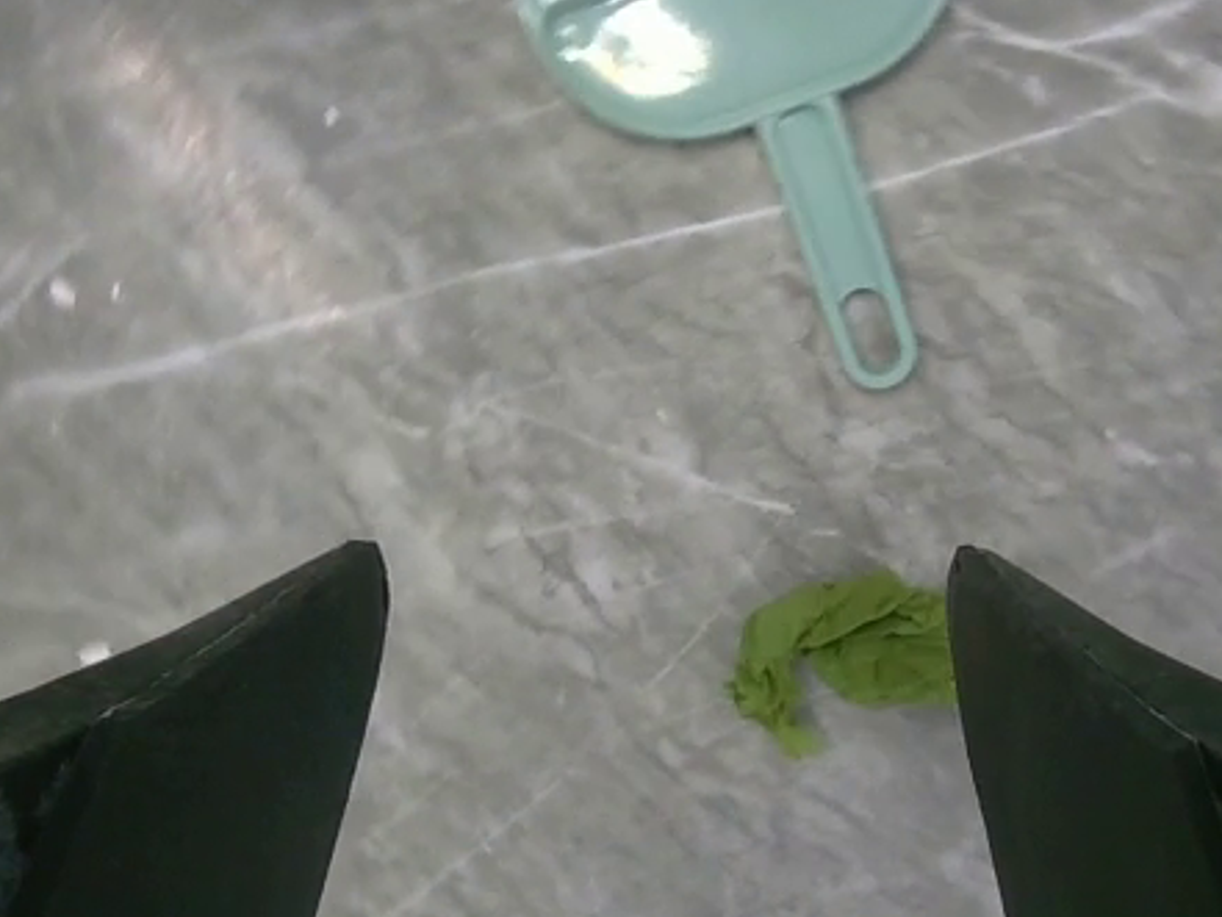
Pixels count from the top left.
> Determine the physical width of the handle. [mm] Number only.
21
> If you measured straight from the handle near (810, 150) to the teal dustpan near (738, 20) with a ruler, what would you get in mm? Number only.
40
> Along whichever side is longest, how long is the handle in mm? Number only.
81
